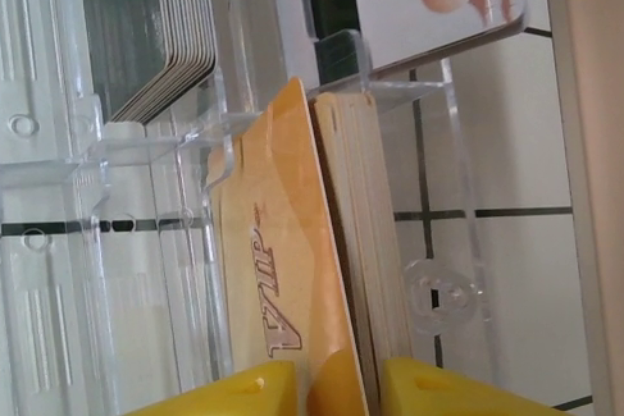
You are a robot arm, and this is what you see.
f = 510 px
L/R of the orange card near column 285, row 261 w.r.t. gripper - left
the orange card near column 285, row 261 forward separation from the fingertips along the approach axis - 16mm
